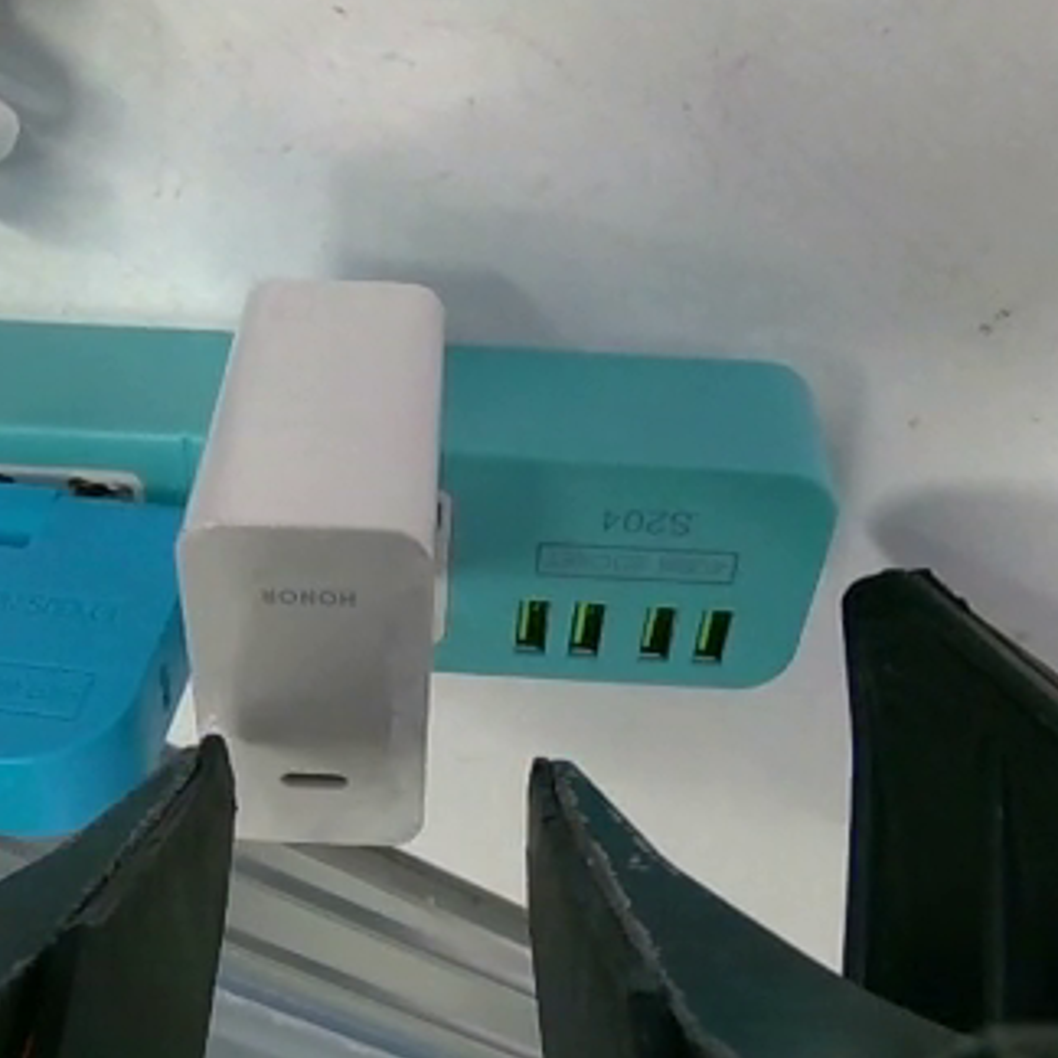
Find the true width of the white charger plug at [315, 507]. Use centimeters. 2.8 cm
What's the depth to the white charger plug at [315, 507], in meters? 0.140 m
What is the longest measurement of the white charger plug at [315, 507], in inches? 2.9 in
